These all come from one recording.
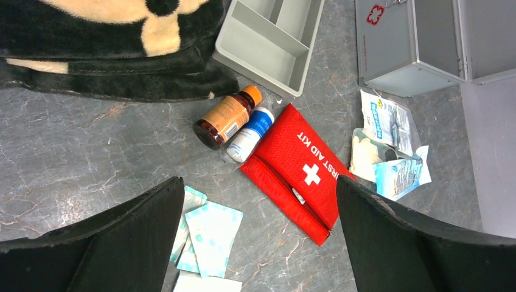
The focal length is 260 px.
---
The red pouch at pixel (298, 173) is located 24.8 centimeters from the end effector's fingertips.
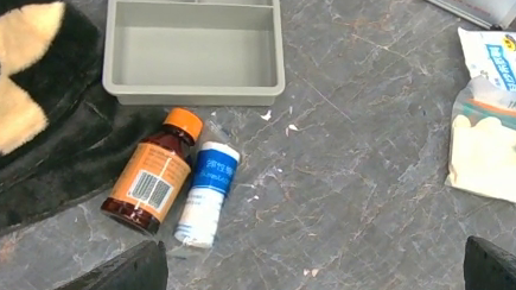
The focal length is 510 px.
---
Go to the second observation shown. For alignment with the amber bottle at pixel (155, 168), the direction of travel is left.
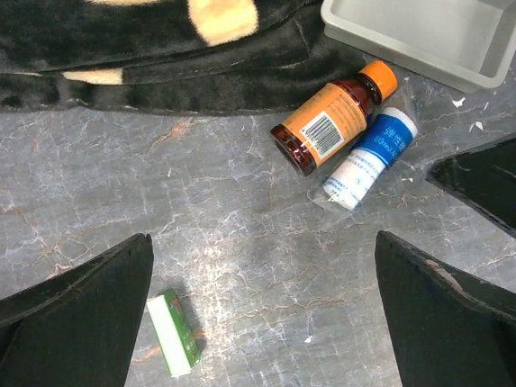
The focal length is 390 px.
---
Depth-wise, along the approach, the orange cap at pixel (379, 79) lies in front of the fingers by 16.4 centimeters.
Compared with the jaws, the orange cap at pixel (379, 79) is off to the right.
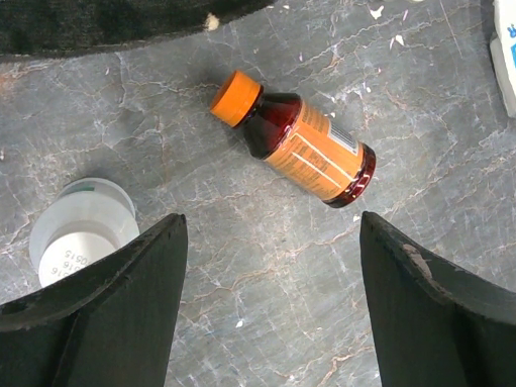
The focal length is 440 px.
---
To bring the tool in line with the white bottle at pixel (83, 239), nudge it left.
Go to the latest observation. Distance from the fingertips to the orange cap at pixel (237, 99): 10.4 centimeters.
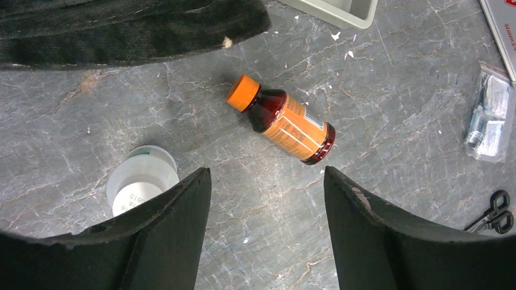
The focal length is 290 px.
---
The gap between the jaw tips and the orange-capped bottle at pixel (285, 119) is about 9.6 centimeters.
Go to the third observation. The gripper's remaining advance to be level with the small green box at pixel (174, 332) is 2.0 centimeters.
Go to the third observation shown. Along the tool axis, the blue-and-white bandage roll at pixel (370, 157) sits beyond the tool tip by 12.0 centimeters.
